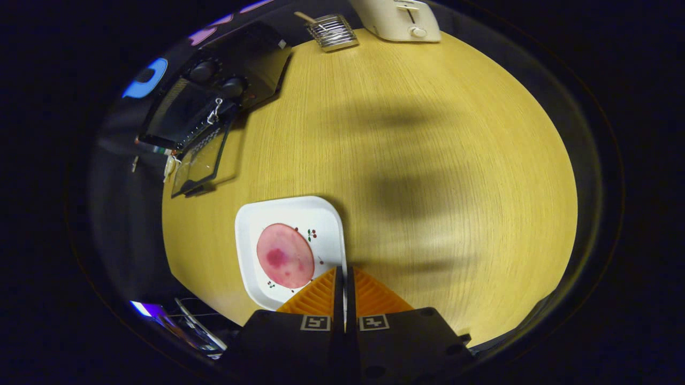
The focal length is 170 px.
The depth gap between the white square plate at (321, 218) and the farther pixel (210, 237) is 2.9 in.
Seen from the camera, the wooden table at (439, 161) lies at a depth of 5.8 in.
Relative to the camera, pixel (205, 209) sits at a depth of 9.8 in.
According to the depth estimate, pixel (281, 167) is 8.0 in from the camera.
